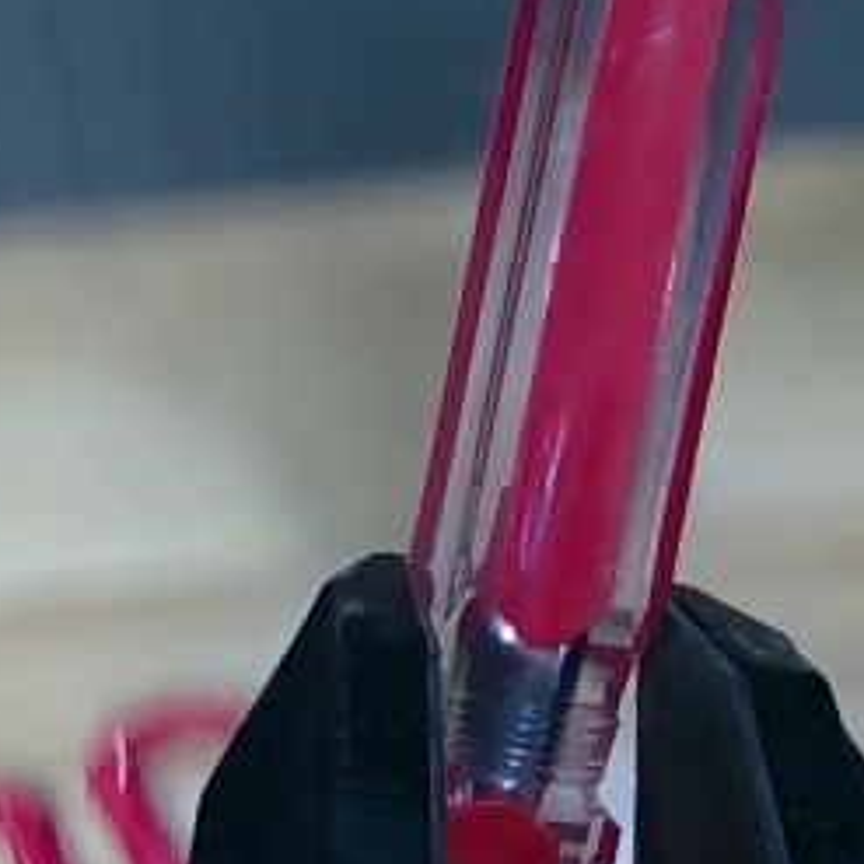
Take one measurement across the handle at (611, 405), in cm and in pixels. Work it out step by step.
Actual span ≈ 2.4 cm
Edge pixels: (448, 373), (702, 424)
Apparent span = sqrt((702 - 448)^2 + (424 - 373)^2) = 259 px
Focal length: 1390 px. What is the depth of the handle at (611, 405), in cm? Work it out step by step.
Distance = focal length * actual span / apparent span = 1390 * 2.4 / 259 = 12.9 cm
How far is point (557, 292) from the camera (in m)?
0.123
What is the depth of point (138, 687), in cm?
31.9
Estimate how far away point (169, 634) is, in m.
0.325
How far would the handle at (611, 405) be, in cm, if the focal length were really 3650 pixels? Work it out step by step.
Distance = focal length * actual span / apparent span = 3650 * 2.4 / 259 = 33.8 cm
